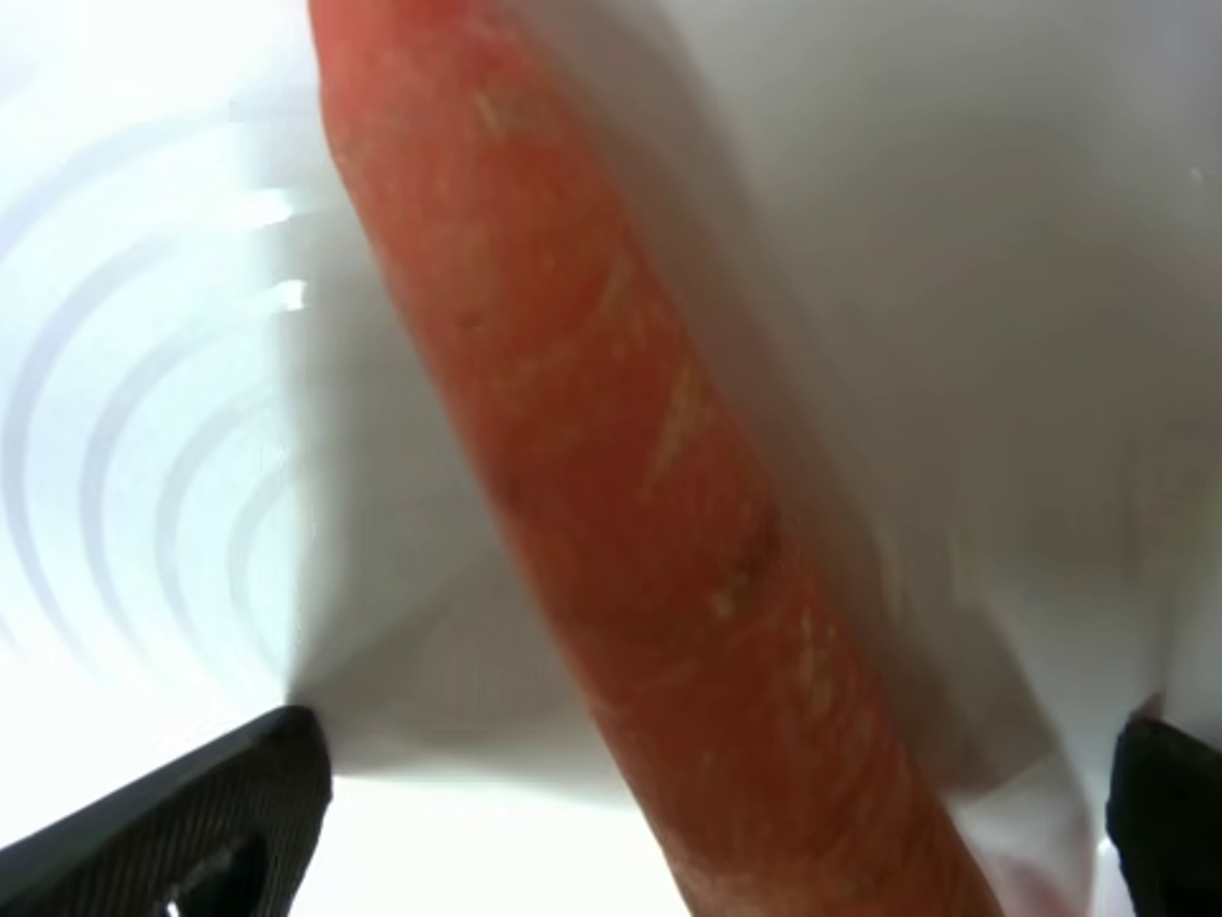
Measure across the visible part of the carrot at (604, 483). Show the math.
Physical size: about 2.3 cm
Edge pixels: (506, 537), (732, 415)
Size in the image = sqrt((732 - 506)^2 + (537 - 415)^2) = 257 px
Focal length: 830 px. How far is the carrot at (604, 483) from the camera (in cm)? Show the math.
Depth = focal length * physical size / size in the image = 830 * 2.3 / 257 = 7.4 cm
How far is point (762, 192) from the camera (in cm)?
6.3
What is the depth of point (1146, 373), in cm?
6.9
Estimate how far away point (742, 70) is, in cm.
5.9
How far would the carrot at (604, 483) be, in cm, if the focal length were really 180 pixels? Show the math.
Depth = focal length * physical size / size in the image = 180 * 2.3 / 257 = 1.6 cm
